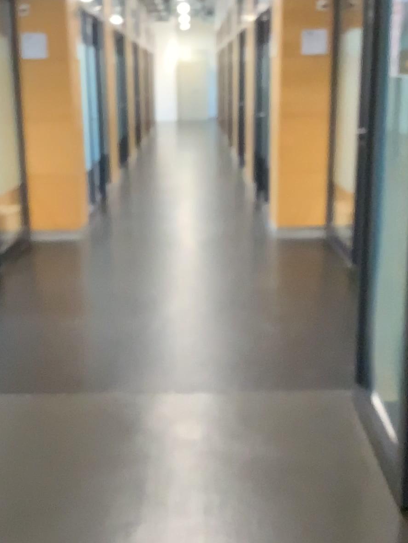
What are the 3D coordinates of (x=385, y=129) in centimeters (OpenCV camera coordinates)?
(68, -53, 283)

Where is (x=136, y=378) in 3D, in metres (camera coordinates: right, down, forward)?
(-0.33, 0.52, 3.64)

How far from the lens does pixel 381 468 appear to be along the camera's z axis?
273 cm

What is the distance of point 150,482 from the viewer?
8.90ft

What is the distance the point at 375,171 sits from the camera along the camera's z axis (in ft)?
9.92

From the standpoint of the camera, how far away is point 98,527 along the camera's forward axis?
96.1 inches

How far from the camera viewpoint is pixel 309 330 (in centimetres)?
430

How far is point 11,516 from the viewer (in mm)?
2492

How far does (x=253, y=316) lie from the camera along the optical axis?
453cm

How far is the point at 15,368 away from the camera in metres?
3.76

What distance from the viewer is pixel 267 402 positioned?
11.0ft

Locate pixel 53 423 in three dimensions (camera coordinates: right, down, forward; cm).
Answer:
(-64, 64, 316)
